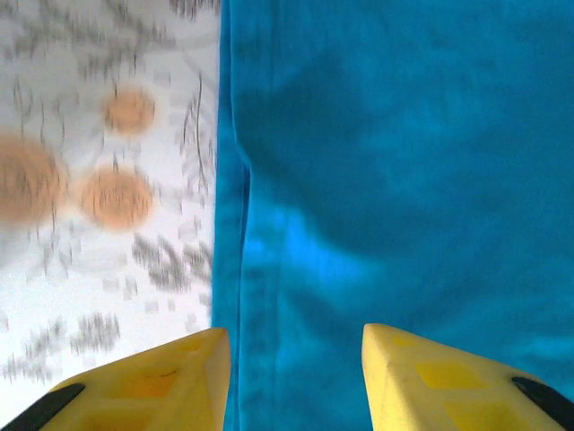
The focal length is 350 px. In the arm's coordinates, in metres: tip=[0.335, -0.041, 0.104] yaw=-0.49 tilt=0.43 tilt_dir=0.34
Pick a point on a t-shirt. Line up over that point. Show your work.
T-shirt: pixel (241, 270)
Where the gripper would land: (244, 263)
Offset right in the image ≈ -0.001 m
Offset up in the image ≈ -0.004 m
Image right, in the arm's axes = (cos(yaw), sin(yaw)) = (cos(-0.49), sin(-0.49)) = (0.882, -0.471)
Image up, in the arm's axes = (-sin(yaw), cos(yaw)) = (0.471, 0.882)
Move = offset right × image right + offset up × image up = -0.001 × (0.882, -0.471) + (-0.004) × (0.471, 0.882) = (-0.003, -0.003) m
New position = tip + move = (0.335, -0.041) + (-0.003, -0.003) = (0.332, -0.044) m
Distance to move = √((-0.003)² + (-0.003)²) = 0.004 m
Lined up before the move (within 0.02 m)? 0.004 < 0.02, so yes
